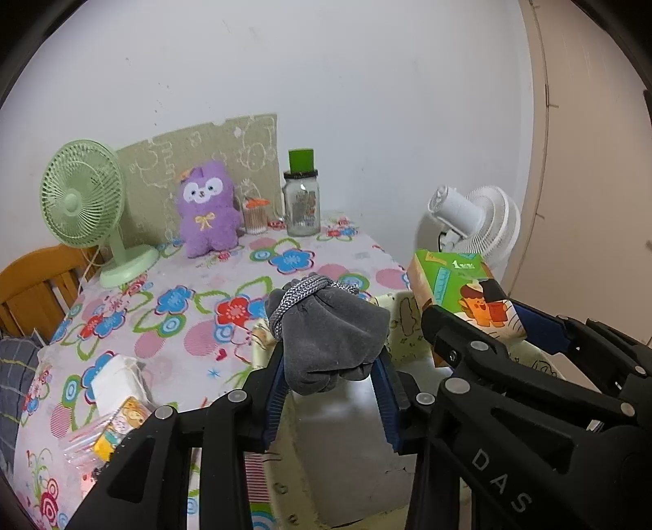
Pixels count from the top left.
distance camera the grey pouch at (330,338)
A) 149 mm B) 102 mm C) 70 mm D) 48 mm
B
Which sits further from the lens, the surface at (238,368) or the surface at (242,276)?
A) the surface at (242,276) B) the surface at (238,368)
A
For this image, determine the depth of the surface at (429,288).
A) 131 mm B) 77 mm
A
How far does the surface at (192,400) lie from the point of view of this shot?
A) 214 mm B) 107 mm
A
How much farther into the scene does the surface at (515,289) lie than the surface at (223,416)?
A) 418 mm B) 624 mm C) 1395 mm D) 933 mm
D
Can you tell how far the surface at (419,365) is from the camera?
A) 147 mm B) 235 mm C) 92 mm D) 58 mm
B
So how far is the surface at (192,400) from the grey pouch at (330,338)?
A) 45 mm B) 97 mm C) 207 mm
C
